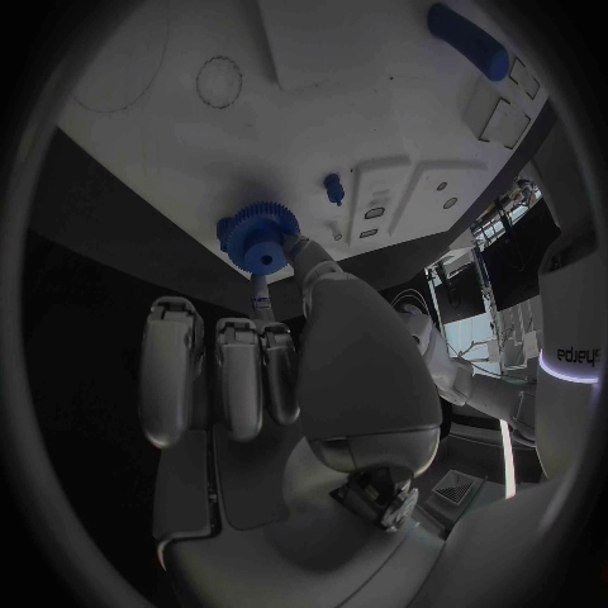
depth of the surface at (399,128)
around 8.7 cm
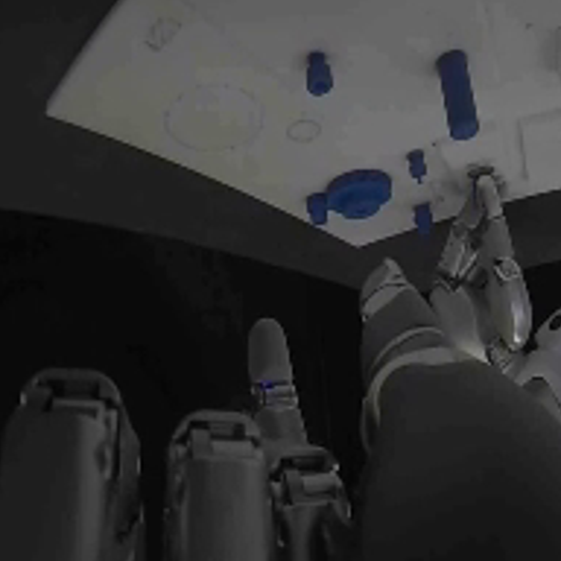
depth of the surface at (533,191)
around 37.2 cm
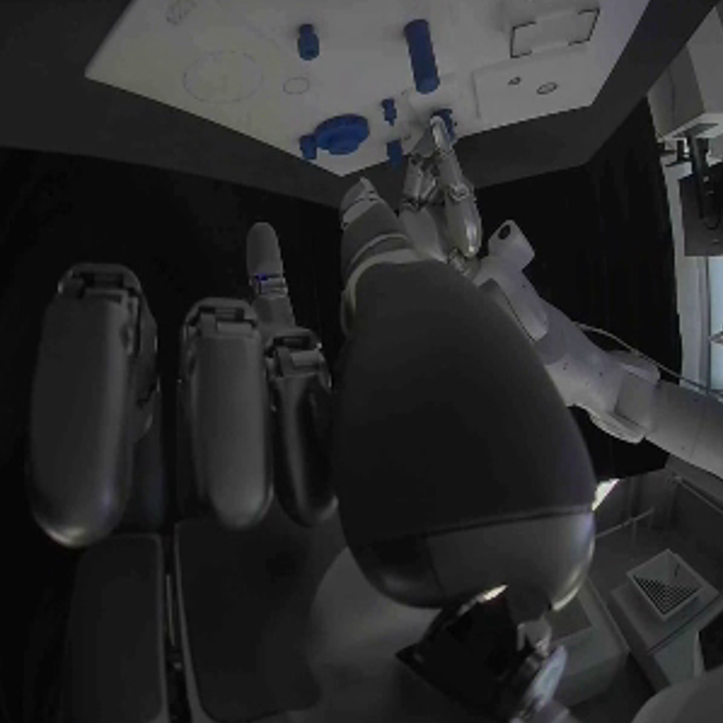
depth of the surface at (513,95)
around 27.7 cm
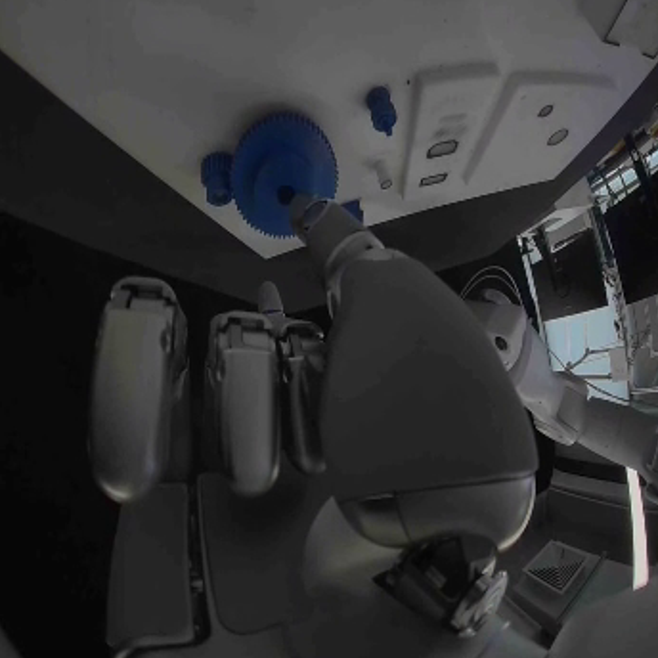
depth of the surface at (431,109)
around 11.9 cm
